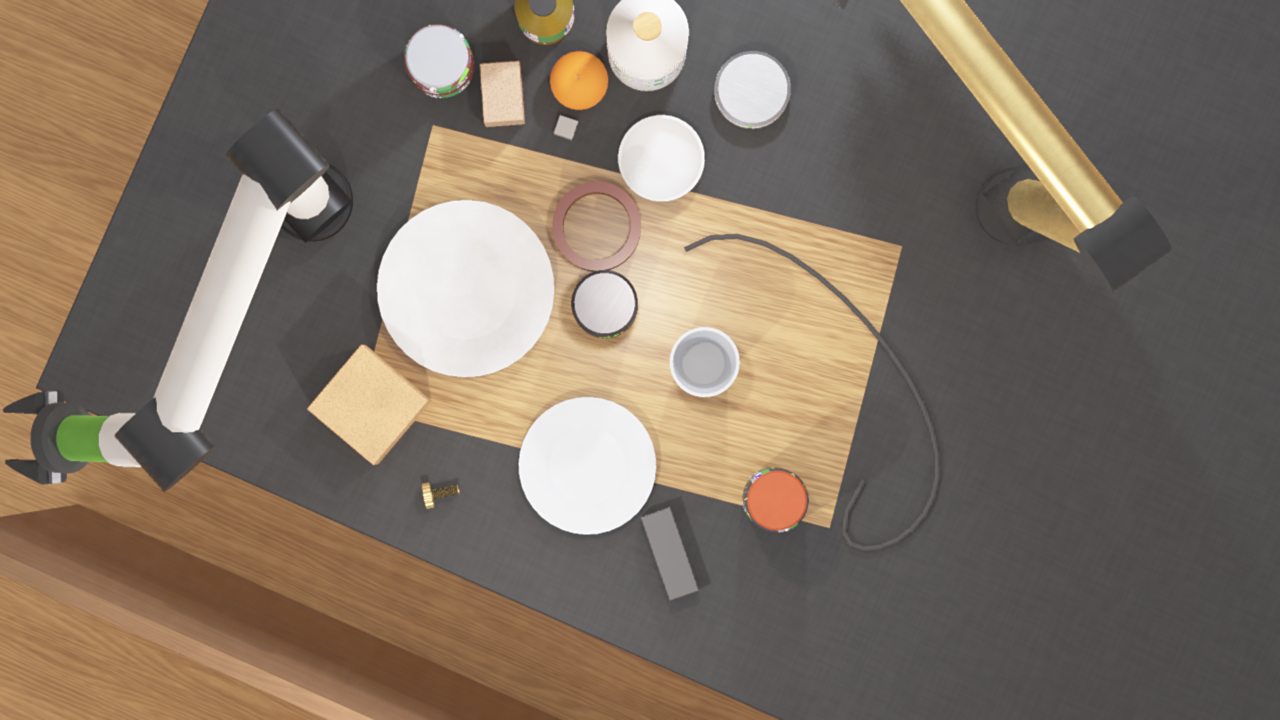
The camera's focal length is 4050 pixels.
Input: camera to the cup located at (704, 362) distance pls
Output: Roughly 4.57 m.
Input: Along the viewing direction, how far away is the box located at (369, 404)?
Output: Somewhere near 4.48 m.
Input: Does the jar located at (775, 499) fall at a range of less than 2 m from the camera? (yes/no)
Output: no
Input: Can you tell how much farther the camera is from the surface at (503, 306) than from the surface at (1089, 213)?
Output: Around 0.62 m, I think.
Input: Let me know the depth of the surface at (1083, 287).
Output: That's 4.57 m.
